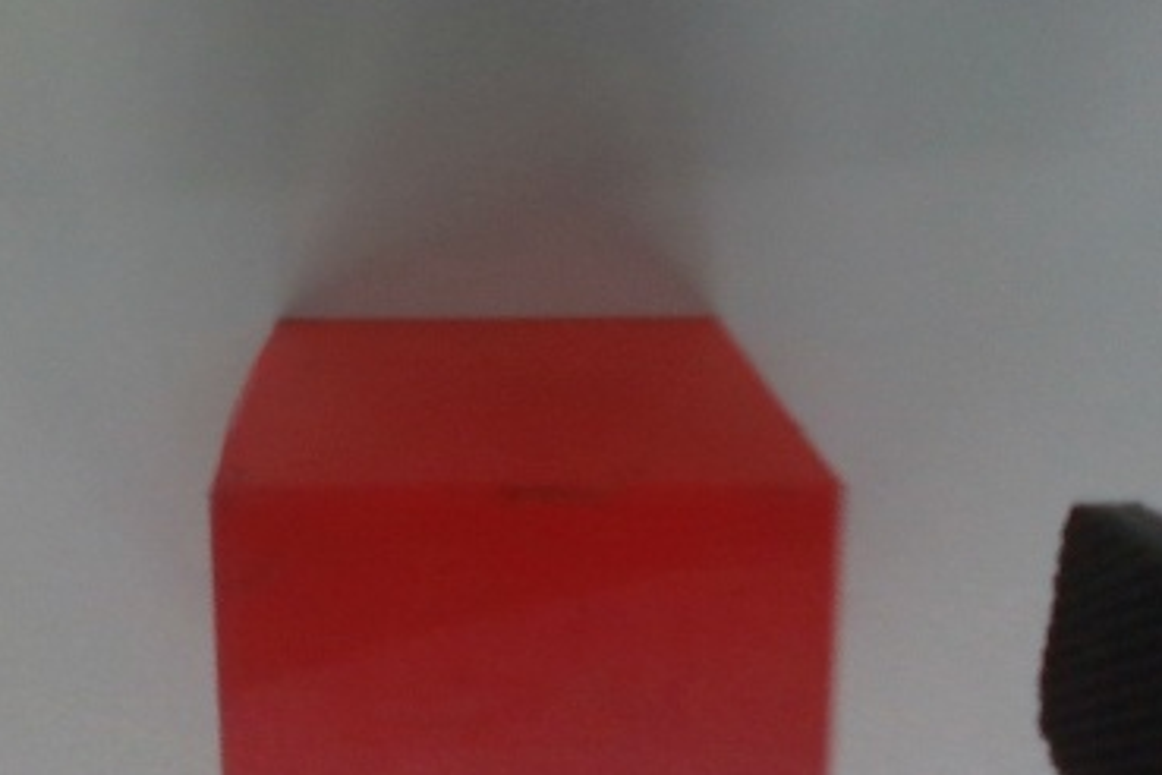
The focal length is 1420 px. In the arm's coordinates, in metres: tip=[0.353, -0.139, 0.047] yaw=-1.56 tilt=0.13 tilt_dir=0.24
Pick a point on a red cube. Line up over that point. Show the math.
Red cube: pixel (518, 578)
Spot straight below the gripper: (485, 642)
Offset right in the picture: about 0.002 m
Offset up in the picture: about 0.010 m
Picture right, in the arm's axes = (cos(yaw), sin(yaw)) = (cos(-1.56), sin(-1.56)) = (0.011, -1.000)
Picture up, in the arm's axes = (-sin(yaw), cos(yaw)) = (1.000, 0.011)
Move = offset right * picture right + offset up * picture up = 0.002 * (0.011, -1.000) + 0.010 * (1.000, 0.011) = (0.010, -0.002) m
Target = tip + move = (0.353, -0.139) + (0.010, -0.002) = (0.363, -0.141) m
Length of the move = sqrt(0.010^2 + (-0.002)^2) = 0.010 m
Lined up before the move (within 0.02 m)? 0.010 < 0.02, so yes
